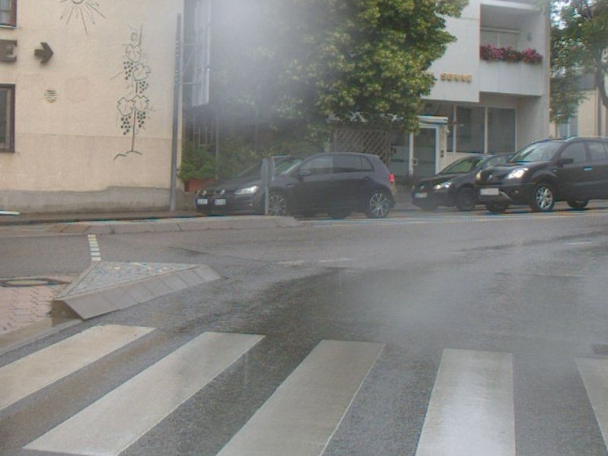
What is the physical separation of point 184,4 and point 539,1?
1702 cm

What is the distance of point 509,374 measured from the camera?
8527mm

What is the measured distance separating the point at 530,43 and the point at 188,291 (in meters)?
38.1

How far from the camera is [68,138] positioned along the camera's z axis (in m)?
31.3

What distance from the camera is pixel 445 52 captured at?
45218 millimetres

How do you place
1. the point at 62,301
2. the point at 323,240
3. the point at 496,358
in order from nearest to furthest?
1. the point at 496,358
2. the point at 62,301
3. the point at 323,240

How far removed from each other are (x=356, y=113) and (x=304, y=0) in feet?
31.1

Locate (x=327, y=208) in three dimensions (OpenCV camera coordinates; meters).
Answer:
(0.49, -0.40, 26.53)

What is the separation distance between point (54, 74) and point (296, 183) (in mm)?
8576

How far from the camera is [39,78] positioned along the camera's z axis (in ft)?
101

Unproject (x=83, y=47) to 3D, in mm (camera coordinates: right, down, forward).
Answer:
(-5745, -4479, 31540)

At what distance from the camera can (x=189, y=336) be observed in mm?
9606

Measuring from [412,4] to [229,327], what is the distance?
2713cm

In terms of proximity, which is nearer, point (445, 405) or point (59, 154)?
point (445, 405)

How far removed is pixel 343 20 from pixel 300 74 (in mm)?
1942

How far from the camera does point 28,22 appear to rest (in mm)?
30721

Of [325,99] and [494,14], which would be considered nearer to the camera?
[325,99]

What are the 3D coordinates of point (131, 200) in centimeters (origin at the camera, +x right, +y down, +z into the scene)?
(-457, -68, 3225)

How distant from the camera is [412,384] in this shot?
798cm

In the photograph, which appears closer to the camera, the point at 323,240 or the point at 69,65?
the point at 323,240

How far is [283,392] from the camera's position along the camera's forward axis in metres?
7.56

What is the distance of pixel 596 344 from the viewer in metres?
9.91

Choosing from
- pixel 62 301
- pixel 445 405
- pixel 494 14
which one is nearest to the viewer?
pixel 445 405
